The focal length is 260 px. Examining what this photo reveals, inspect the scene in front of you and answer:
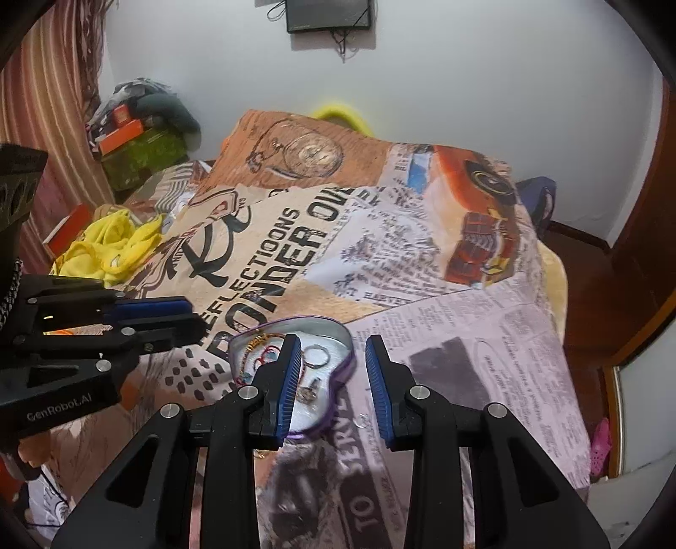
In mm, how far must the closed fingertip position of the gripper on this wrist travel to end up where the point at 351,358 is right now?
67

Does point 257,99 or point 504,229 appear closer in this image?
point 504,229

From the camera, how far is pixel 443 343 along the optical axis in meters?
0.21

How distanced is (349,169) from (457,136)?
3.160ft

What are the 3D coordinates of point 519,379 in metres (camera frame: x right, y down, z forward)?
(0.173, 0.092, 0.179)

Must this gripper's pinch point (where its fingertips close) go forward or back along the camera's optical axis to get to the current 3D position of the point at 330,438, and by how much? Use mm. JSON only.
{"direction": "forward", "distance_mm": 37}

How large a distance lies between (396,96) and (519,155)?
73.2 cm

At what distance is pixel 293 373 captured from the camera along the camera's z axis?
0.311ft

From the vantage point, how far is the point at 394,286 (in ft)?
0.91

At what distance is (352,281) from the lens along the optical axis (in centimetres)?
27.1

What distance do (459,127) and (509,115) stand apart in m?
0.29

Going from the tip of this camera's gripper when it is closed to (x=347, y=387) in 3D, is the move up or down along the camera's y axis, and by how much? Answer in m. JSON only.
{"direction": "down", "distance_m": 0.052}

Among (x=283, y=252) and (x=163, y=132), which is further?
(x=163, y=132)

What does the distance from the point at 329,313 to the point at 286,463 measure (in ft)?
0.47

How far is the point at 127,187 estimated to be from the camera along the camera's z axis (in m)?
1.18

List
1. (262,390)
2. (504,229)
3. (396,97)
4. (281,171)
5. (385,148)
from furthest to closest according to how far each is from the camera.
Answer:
(396,97) → (385,148) → (281,171) → (504,229) → (262,390)

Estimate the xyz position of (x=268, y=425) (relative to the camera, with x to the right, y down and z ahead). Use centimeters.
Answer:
(-1.8, 4.3, 6.7)

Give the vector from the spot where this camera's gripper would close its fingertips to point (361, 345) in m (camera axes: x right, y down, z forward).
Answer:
(0.027, 0.023, 0.099)

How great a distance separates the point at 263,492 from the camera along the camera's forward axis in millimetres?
135

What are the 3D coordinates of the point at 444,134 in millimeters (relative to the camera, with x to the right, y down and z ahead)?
(581, -735, 1082)

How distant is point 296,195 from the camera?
1.155 feet

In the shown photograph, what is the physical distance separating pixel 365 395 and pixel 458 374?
0.08m

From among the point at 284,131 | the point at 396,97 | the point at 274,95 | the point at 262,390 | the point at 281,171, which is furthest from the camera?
the point at 274,95

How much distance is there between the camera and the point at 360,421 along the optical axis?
0.17 meters

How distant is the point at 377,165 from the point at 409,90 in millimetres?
810

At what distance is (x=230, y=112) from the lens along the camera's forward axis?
4.018 ft

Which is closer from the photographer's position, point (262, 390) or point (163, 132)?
point (262, 390)
